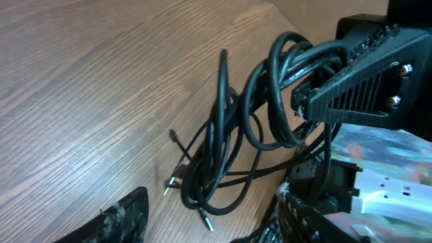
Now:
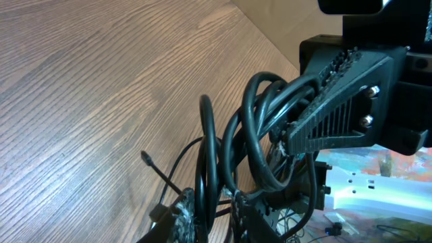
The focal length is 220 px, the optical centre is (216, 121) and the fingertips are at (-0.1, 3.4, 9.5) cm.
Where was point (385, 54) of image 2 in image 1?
[424, 31]
